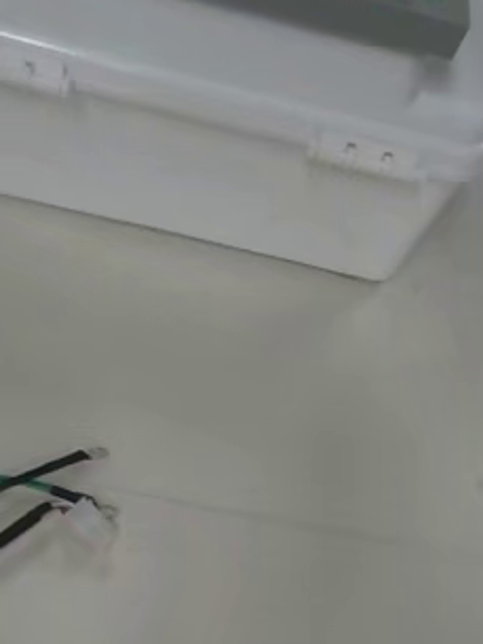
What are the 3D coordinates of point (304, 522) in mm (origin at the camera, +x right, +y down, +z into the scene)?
(27, 84, 340)

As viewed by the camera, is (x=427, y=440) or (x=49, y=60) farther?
(x=427, y=440)

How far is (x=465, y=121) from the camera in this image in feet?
1.105

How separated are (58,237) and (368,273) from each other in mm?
150

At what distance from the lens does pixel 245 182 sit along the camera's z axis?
37.0cm

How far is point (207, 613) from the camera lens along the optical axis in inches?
12.17

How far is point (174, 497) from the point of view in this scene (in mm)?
333

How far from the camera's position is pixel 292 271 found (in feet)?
1.358

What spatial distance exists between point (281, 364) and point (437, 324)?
0.088m

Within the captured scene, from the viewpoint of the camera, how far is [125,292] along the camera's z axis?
1.259 ft

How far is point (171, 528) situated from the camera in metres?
0.325

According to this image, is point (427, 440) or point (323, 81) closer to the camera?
point (323, 81)

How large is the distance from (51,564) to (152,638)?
0.048 metres

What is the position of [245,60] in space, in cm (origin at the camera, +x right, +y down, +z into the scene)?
(0.1, -9.4, 32.1)

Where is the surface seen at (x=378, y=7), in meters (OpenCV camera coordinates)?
(0.046, -0.104, 0.296)

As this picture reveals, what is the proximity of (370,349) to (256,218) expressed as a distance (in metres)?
0.081

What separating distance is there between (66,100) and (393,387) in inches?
7.45

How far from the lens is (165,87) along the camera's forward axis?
1.084 ft

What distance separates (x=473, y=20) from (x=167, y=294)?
17.2cm

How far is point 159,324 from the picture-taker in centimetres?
37.8
